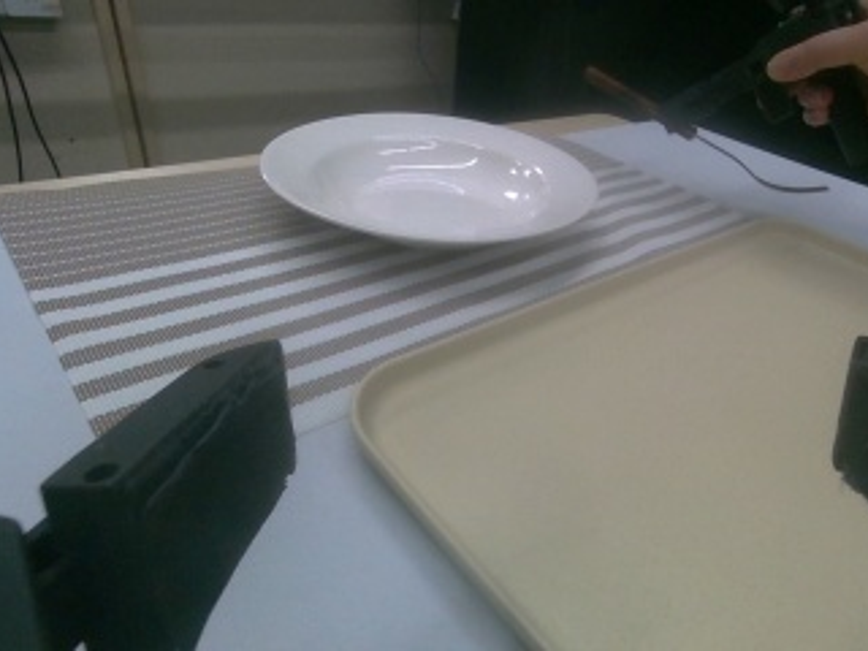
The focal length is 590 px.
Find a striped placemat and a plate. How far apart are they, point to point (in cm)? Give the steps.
Striped placemat: pixel (180, 267), depth ≈ 30.6 cm
Plate: pixel (413, 177), depth ≈ 42.8 cm
Gap in the image plane ≈ 12.9 cm
Depth gap = 42.8 - 30.6 = 12.2 cm
Distance = √(gap in the image plane² + depth gap²) = √(12.9² + 12.2²) = 17.8 cm
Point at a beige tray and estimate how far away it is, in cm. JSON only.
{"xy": [598, 440], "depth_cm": 24.0}
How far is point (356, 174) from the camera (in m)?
0.406
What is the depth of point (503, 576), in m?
0.184
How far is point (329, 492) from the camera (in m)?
0.205
